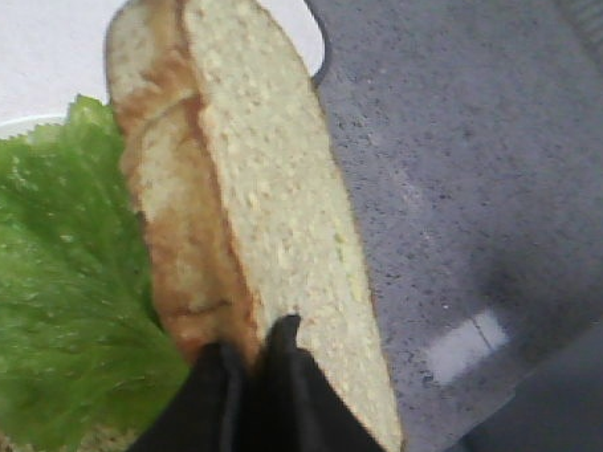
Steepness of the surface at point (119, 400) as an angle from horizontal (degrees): 8
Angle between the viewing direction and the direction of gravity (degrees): 41
